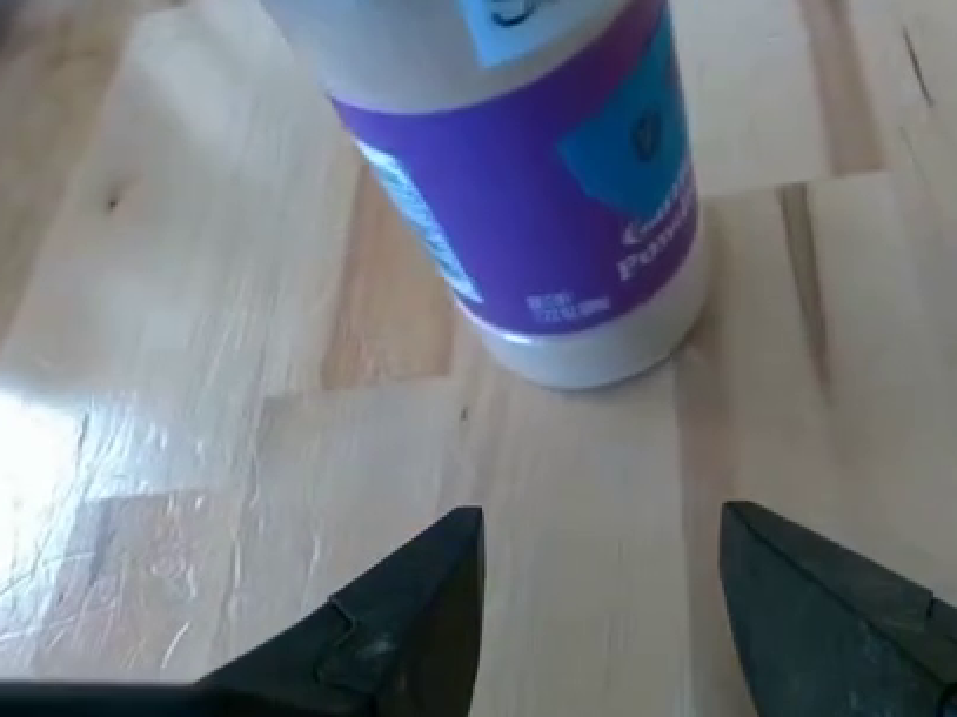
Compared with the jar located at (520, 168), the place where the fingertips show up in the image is lower.
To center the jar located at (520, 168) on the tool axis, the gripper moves 11 mm to the left and 51 mm up.
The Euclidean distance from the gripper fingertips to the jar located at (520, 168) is 52 mm.
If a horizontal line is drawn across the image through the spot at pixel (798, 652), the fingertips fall above it.
